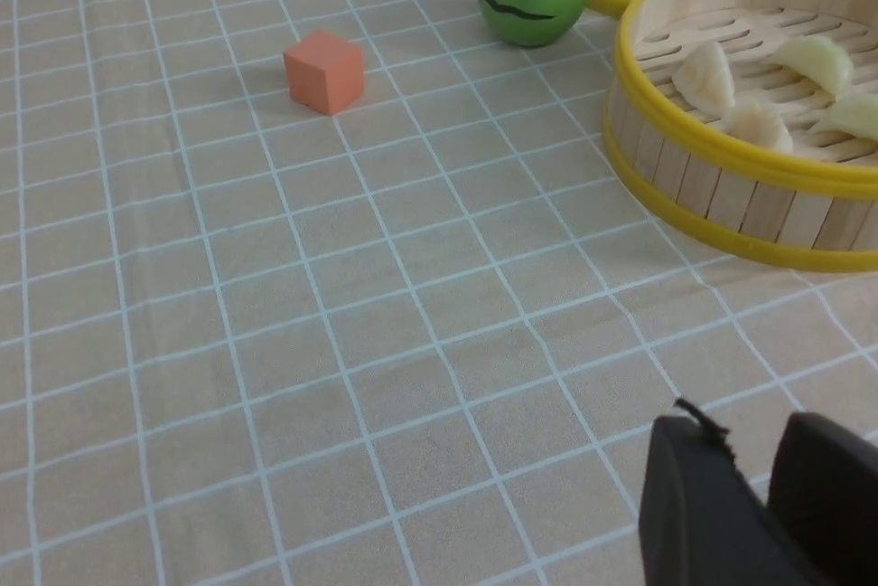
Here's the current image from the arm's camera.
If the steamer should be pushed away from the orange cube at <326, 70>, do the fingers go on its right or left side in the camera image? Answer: left
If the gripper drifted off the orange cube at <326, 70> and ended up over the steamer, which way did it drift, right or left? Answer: right
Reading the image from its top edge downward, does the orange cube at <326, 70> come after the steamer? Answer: no
